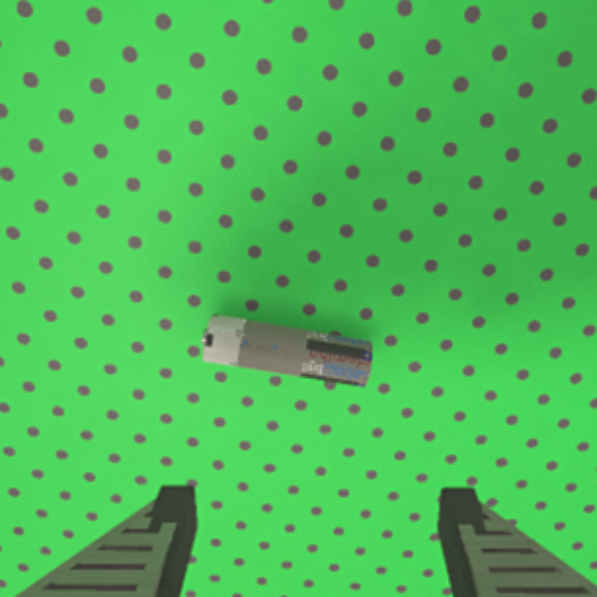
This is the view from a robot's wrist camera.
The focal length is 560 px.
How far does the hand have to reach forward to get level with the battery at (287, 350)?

44 millimetres

